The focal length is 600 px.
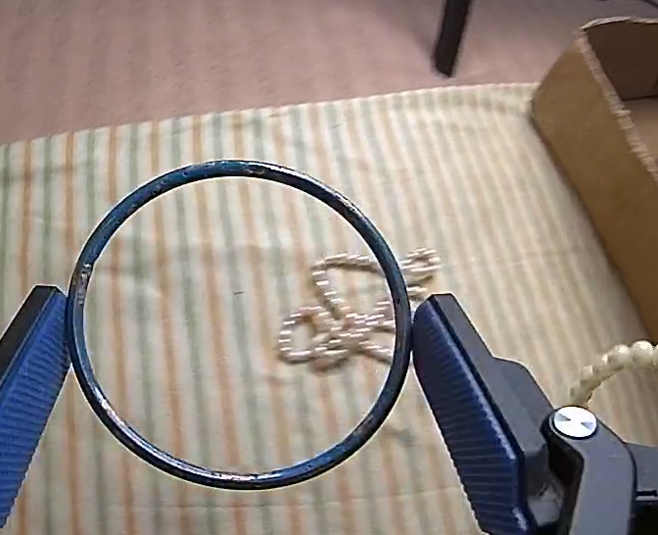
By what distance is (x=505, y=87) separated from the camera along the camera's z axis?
0.33 m

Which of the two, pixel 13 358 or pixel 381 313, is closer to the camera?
pixel 13 358

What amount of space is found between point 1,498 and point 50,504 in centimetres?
12.4

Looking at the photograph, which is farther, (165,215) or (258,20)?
(258,20)

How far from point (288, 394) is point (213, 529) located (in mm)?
57

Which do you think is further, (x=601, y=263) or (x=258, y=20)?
(x=258, y=20)

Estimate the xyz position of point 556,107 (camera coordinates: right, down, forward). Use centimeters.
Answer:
(12.3, -7.9, 29.6)

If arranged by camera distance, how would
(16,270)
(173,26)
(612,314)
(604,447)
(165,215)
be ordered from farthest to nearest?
(173,26)
(612,314)
(165,215)
(16,270)
(604,447)

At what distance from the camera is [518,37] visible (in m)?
0.37

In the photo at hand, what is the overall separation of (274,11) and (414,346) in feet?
0.86

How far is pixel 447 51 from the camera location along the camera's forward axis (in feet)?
1.09

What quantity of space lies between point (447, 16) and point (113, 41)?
19.0 centimetres

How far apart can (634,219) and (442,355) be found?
19.7 cm

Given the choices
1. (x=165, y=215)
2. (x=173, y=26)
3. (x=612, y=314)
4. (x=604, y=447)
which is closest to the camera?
(x=604, y=447)

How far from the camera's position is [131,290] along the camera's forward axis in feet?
0.73

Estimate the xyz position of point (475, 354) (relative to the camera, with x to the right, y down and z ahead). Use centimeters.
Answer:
(2.5, 1.5, 10.1)

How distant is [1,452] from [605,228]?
28.1 centimetres

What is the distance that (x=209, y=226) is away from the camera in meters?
0.24

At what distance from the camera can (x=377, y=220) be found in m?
0.27

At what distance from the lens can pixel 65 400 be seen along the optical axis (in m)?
0.20

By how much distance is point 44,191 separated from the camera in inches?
9.01

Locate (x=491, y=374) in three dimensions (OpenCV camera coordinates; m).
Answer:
(0.027, 0.018, 0.096)

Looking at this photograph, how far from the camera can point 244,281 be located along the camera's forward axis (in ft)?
0.78
